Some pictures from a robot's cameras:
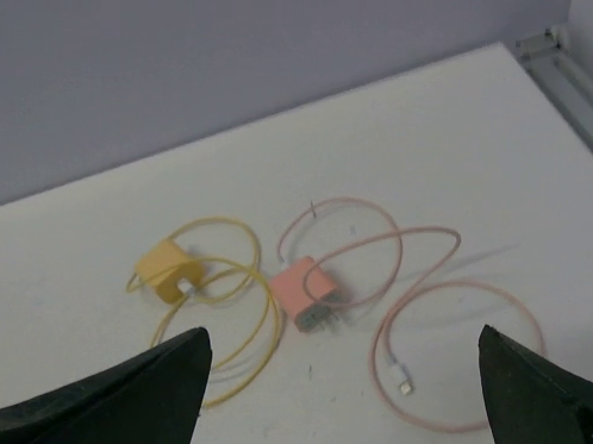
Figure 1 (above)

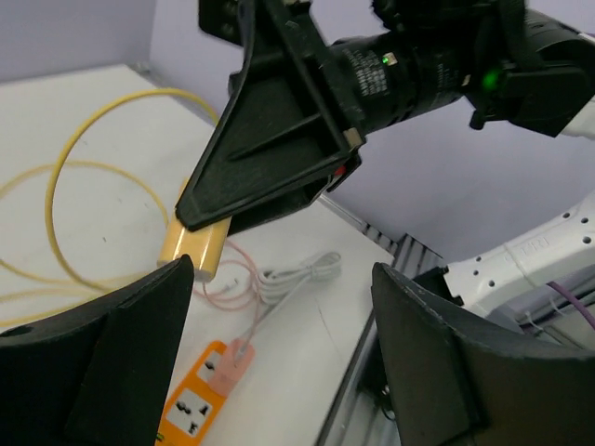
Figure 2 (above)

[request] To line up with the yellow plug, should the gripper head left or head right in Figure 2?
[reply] left
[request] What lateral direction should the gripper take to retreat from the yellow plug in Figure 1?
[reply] right
